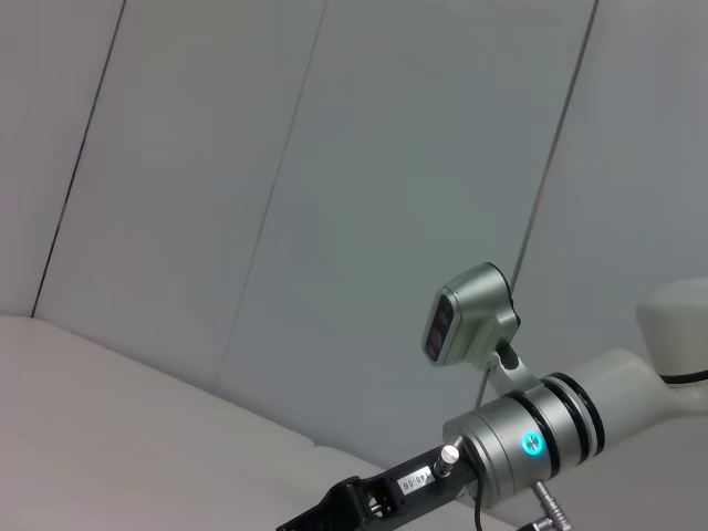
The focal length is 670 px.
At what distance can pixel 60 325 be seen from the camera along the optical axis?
1169mm

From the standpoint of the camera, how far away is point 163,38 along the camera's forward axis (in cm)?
113.2

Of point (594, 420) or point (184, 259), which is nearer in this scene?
point (594, 420)

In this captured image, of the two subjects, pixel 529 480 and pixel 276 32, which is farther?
pixel 276 32

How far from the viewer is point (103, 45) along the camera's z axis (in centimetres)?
116.5

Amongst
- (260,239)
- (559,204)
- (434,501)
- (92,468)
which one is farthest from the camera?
(260,239)

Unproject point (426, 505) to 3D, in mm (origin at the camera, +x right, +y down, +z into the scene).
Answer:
(51, 150, 432)

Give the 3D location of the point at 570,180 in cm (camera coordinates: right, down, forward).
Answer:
(27.3, -10.9, 82.9)

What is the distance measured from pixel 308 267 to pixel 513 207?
304 mm

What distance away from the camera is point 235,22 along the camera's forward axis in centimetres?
107.4

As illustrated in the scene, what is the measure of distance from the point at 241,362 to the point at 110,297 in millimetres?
283

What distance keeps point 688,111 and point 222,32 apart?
2.268 feet

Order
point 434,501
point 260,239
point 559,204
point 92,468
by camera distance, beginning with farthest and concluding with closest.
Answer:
point 260,239
point 559,204
point 92,468
point 434,501

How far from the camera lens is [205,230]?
106.5 centimetres

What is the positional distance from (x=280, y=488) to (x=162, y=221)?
55.7 centimetres

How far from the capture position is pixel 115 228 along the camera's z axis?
44.99 inches

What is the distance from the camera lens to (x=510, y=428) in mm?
438

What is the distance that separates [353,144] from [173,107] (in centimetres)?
34.0

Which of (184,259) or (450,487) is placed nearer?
(450,487)

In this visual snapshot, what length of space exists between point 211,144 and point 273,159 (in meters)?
0.120

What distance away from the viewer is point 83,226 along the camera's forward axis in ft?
3.842

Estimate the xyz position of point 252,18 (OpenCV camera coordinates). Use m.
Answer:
(-0.147, -0.394, 1.061)

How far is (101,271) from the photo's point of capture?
3.764 ft
